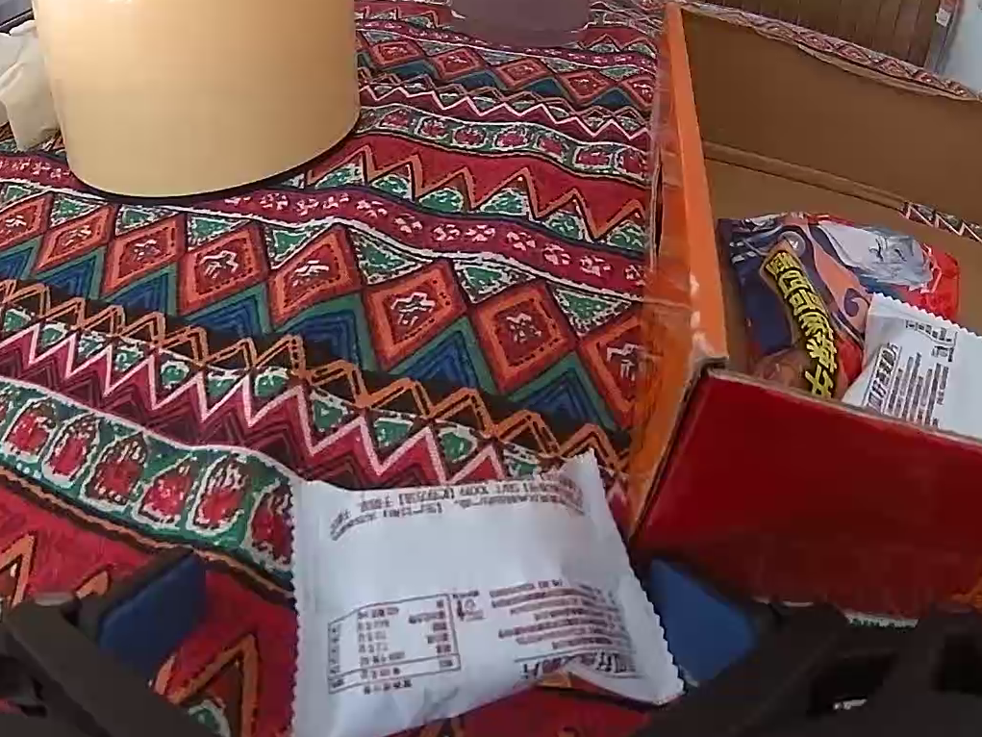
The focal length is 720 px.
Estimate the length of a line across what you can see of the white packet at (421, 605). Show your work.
Physical span ~ 7.0 cm
Edge pixels: (297, 619), (639, 582)
Apparent span = sqrt((639 - 297)**2 + (619 - 582)**2) = 344 px
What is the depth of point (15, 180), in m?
0.286
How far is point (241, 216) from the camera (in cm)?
26.3
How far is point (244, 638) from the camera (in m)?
0.148
